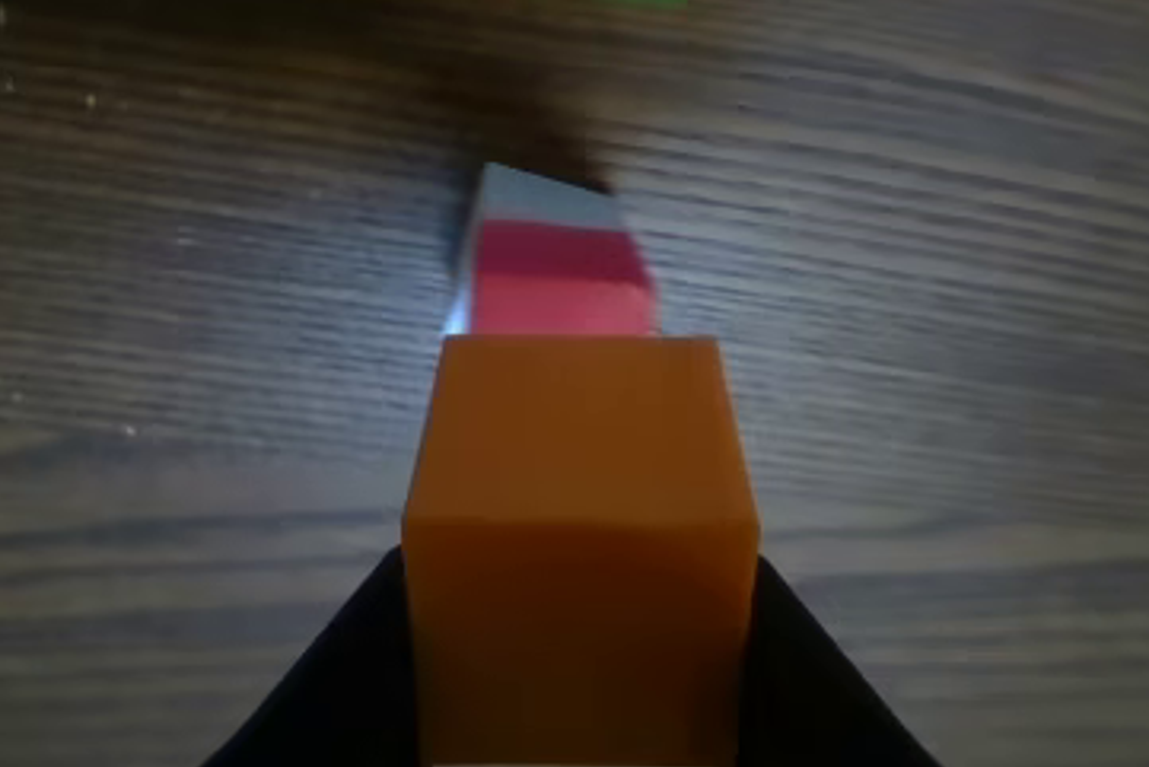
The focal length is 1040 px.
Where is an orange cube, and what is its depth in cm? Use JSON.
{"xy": [580, 501], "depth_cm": 8.0}
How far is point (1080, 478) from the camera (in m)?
0.218
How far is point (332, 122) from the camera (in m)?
0.184
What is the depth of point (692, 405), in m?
0.090
